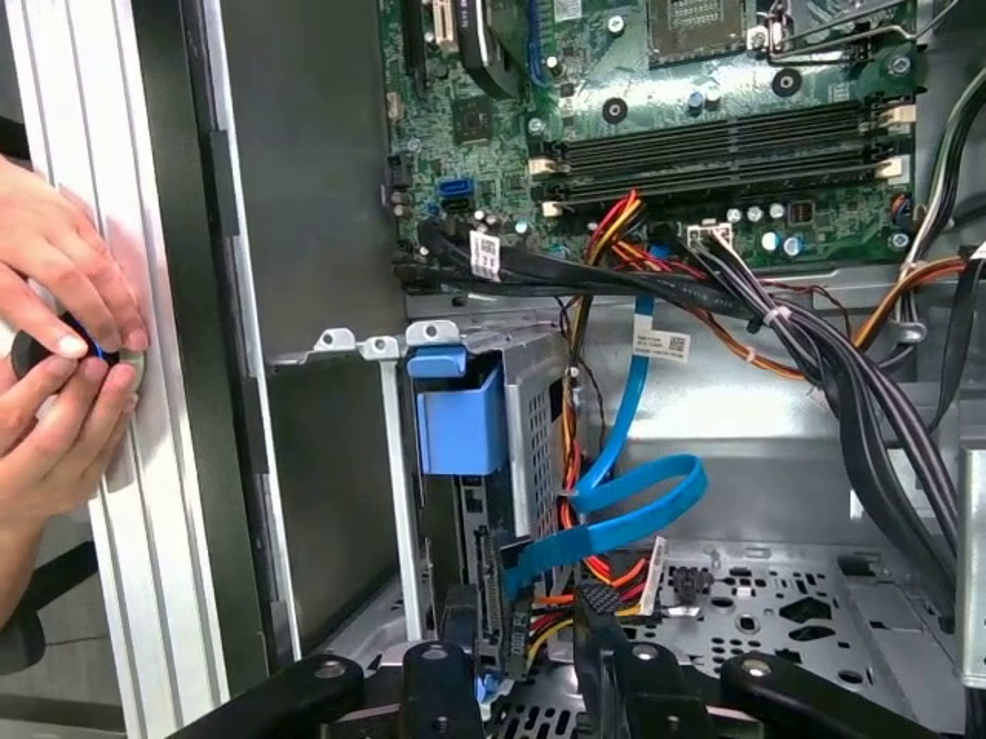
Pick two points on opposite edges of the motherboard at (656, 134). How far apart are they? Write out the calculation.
Actual size ≈ 23.9 cm
Endpoints: (390, 134), (912, 134)
Size in pixels = 912 − 390 = 522 px
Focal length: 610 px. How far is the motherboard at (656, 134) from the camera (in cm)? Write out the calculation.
Distance from the camera = focal length × actual size ÷ size in pixels = 610 × 23.9 ÷ 522 = 27.9 cm
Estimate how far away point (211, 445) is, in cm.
19.5
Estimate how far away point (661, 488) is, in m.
0.327
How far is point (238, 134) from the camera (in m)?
0.186
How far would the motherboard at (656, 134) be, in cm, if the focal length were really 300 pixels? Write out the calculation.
Distance from the camera = focal length × actual size ÷ size in pixels = 300 × 23.9 ÷ 522 = 13.7 cm
